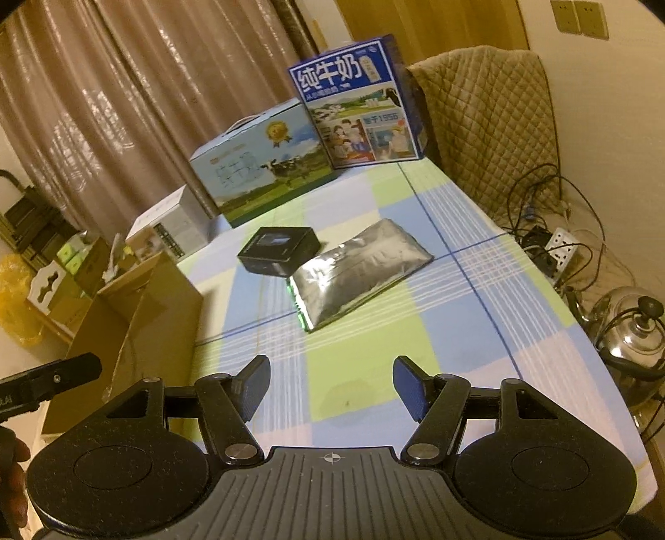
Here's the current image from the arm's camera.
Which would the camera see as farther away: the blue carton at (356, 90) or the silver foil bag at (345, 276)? the blue carton
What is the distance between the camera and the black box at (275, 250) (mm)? 501 millimeters
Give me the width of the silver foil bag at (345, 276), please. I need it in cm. 8.1 centimeters
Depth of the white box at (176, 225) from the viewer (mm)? 668 millimeters
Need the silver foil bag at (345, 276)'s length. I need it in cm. 18.4 centimeters
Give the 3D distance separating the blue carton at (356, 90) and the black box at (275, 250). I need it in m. 0.375 meters
